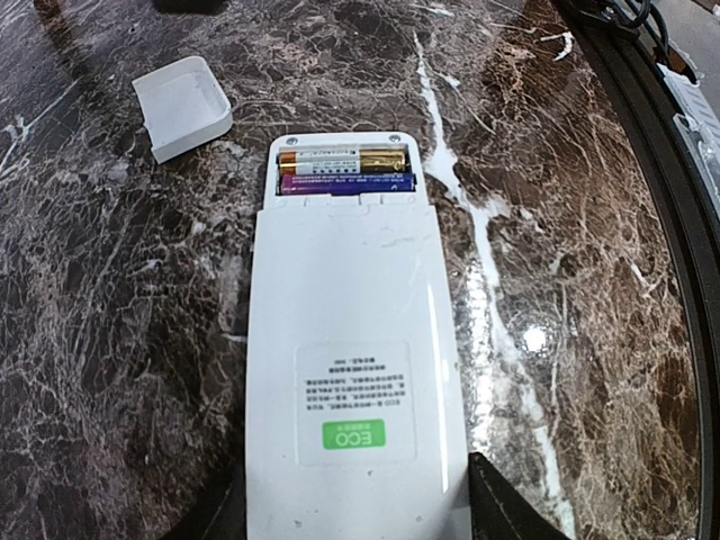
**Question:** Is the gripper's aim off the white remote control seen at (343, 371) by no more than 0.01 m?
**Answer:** Nope.

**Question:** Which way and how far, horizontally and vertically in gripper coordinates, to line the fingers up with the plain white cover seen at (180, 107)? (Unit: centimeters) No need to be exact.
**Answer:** The gripper should go 8 cm to the left and 9 cm up.

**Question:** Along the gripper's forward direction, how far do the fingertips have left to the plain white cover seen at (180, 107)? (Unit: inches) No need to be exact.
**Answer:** Approx. 4 in.

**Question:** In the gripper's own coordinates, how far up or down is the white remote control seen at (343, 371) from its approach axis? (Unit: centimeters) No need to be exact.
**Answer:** Move the gripper 3 cm up.

